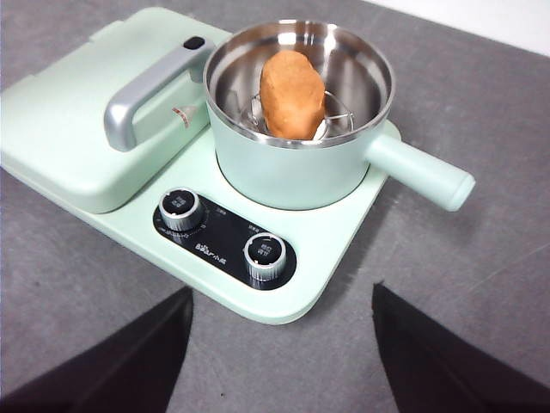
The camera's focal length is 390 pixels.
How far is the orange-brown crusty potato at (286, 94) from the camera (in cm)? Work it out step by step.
Actual size ≈ 5.4 cm
Opposite edges: (259, 94), (325, 94)
Apparent size = 325 − 259 = 66 px
Distance = focal length × actual size ÷ apparent size = 390 × 5.4 ÷ 66 = 31.9 cm
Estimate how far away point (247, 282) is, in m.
0.304
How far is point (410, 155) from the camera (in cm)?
30.3
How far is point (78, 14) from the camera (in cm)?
62.7
